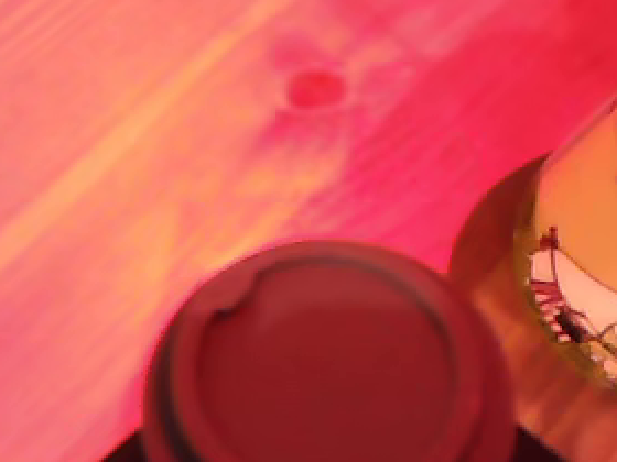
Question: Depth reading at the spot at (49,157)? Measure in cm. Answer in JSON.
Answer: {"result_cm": 23.8}

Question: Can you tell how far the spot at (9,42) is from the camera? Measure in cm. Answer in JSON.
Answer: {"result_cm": 24.2}

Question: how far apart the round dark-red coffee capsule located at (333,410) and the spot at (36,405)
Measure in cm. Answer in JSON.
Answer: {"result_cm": 15.5}

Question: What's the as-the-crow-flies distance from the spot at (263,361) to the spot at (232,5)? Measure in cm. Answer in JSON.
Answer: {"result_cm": 18.6}

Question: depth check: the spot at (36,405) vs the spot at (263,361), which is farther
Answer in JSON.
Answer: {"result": "spot at (36,405)"}

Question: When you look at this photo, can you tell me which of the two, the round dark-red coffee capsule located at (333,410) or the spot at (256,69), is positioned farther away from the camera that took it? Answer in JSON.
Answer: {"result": "spot at (256,69)"}

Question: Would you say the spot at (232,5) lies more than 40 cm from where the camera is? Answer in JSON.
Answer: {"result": false}

